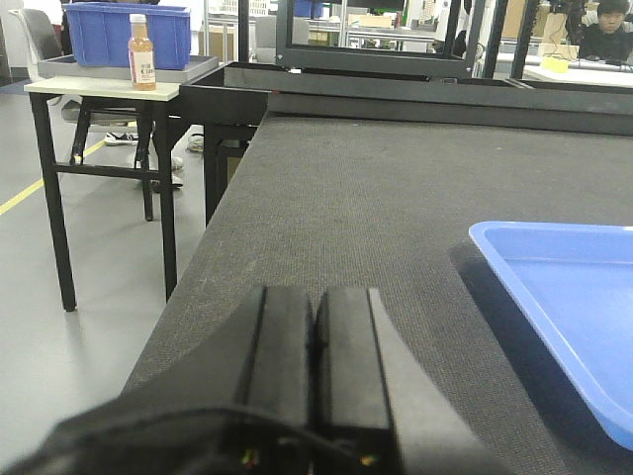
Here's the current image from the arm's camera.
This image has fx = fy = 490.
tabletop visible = Yes.
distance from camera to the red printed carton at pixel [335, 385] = Not visible.
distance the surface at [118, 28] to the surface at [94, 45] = 8 centimetres.
